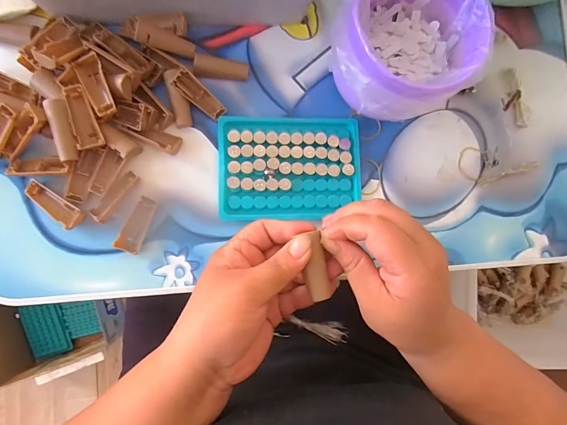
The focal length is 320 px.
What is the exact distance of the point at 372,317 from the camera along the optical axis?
8.79 inches

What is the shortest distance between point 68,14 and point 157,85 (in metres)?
0.091

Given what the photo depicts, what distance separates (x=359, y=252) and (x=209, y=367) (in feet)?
0.400

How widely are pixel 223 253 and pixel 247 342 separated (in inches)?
2.52

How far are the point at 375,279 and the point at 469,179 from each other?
181mm

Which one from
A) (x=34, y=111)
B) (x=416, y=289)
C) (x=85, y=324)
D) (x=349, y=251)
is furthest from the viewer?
(x=85, y=324)

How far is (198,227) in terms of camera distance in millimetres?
292

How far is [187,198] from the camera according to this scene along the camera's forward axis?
292mm

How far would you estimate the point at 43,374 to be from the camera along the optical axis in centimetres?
60.8

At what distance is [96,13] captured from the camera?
282 mm

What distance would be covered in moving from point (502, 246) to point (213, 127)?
306 millimetres

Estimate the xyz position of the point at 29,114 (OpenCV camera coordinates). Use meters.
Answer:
(-0.205, -0.079, 0.259)

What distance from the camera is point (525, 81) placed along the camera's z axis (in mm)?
335

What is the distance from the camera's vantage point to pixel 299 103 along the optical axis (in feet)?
1.023

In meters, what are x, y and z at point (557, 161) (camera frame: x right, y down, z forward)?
(0.288, -0.054, 0.339)

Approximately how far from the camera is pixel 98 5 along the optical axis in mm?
275

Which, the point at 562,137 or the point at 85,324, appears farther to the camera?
the point at 85,324

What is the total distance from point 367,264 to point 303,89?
18.5 centimetres

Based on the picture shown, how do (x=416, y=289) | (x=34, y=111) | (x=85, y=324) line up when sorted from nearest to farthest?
(x=416, y=289), (x=34, y=111), (x=85, y=324)

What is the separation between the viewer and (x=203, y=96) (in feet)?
0.939

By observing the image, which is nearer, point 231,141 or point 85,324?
point 231,141

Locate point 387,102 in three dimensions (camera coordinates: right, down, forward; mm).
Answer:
(81, -85, 250)

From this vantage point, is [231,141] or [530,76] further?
[530,76]
